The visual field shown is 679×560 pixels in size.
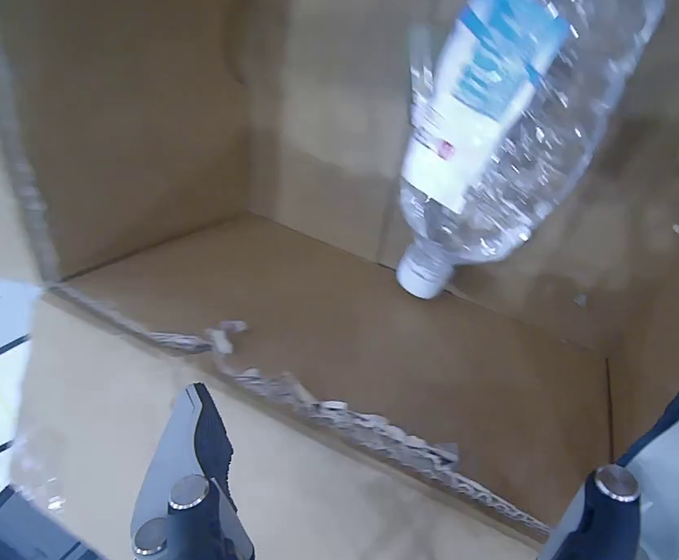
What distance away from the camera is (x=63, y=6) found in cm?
18.3

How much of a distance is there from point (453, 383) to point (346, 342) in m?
0.061

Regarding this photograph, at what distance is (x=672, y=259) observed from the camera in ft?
0.660

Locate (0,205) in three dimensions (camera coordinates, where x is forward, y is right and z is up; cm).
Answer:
(20.1, -15.6, 3.4)

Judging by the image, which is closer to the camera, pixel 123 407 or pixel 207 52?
pixel 123 407

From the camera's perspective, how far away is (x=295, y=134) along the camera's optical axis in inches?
11.67

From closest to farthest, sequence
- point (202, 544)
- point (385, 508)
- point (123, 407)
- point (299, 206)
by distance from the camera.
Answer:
point (202, 544) → point (385, 508) → point (123, 407) → point (299, 206)

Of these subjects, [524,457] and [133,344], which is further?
[133,344]

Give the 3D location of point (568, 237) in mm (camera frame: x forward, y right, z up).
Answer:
(227, 139, 25)

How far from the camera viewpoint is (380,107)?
0.259m

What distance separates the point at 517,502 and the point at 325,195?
237mm

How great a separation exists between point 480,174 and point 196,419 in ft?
0.563

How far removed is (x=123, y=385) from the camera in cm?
19.8

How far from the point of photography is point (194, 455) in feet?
0.304

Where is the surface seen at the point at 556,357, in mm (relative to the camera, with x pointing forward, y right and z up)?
(224, 134, -50)

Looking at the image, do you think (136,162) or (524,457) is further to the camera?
(136,162)

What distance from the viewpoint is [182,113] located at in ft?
0.826

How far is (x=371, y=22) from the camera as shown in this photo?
0.243 meters

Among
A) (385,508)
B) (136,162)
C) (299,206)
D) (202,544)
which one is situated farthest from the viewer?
(299,206)

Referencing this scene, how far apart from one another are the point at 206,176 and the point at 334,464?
210mm

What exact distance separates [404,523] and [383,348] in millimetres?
90

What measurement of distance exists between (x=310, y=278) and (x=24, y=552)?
1.780 meters

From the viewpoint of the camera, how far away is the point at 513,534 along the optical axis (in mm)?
128
